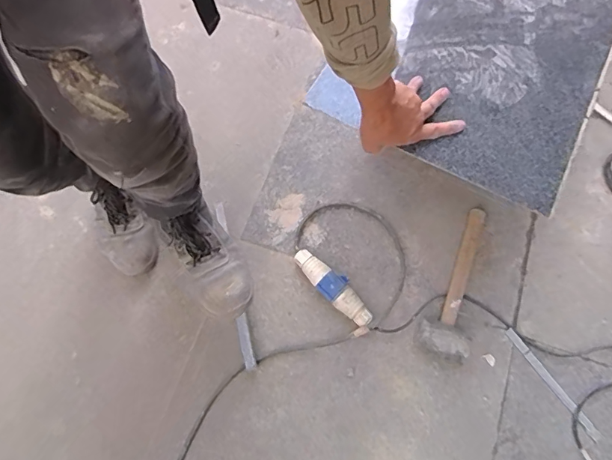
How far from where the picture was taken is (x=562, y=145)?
0.669 metres

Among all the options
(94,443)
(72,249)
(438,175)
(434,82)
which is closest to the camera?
(434,82)

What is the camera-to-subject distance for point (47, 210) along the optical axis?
975 millimetres

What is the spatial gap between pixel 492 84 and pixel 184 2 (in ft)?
2.806

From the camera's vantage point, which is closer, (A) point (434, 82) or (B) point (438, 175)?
(A) point (434, 82)

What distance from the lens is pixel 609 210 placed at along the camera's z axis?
1.023m

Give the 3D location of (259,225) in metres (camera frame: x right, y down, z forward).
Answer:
(-0.104, -0.011, 0.986)

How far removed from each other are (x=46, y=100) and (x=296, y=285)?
650 millimetres

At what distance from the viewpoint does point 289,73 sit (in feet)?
3.761

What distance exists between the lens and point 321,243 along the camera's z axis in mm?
969

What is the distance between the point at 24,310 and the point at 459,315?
2.910 ft

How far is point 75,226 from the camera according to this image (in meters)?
0.973

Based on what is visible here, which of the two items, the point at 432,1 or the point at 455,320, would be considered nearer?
the point at 432,1

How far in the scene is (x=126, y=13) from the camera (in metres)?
0.366

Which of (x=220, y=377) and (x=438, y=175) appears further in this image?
(x=438, y=175)

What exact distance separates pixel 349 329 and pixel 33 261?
0.685 meters

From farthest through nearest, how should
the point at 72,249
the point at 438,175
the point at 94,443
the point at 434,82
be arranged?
the point at 438,175, the point at 72,249, the point at 94,443, the point at 434,82

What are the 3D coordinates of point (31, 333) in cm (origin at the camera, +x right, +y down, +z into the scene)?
(-54.5, 20.6, 87.8)

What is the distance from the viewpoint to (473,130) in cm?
67.0

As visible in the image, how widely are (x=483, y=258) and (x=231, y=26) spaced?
882 mm

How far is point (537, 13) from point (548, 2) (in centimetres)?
3.3

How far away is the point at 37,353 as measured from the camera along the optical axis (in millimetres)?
861

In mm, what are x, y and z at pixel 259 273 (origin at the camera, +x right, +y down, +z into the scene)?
(-98, 93, 942)
